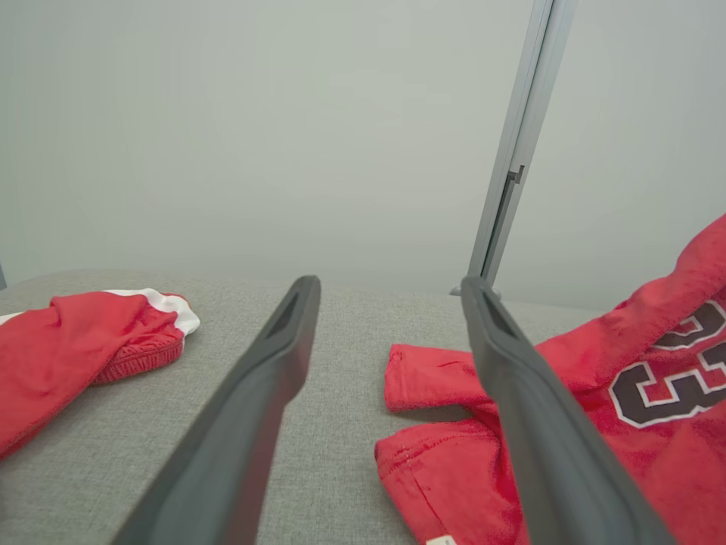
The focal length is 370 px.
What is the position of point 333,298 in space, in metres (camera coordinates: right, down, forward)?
(-0.034, 0.030, 0.437)

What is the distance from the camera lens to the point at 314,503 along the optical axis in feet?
0.708

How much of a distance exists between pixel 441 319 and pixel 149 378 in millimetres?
271

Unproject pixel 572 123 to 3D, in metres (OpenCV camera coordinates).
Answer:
(0.378, -0.272, 0.630)

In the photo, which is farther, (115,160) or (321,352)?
(115,160)

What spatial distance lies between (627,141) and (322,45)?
22.58 inches

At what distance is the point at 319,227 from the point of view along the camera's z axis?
2.429ft

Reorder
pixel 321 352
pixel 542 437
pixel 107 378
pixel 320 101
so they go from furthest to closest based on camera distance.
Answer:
pixel 320 101 → pixel 321 352 → pixel 107 378 → pixel 542 437

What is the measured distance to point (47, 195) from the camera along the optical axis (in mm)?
741

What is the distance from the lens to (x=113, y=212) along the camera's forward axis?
74.9 centimetres

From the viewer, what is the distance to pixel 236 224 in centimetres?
74.7

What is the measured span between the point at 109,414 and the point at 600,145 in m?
0.791

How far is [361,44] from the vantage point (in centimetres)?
59.8

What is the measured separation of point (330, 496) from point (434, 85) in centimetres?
61.8

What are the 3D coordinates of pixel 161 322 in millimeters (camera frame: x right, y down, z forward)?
(-158, 39, 309)

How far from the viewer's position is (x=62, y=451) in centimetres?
23.5

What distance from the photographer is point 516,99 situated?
2.033ft

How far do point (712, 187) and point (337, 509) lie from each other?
0.887 meters

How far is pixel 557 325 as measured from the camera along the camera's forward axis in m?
0.415

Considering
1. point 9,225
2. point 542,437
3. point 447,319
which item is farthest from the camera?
point 9,225

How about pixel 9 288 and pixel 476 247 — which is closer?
pixel 9 288

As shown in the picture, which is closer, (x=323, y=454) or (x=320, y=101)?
(x=323, y=454)

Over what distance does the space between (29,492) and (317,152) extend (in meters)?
0.584
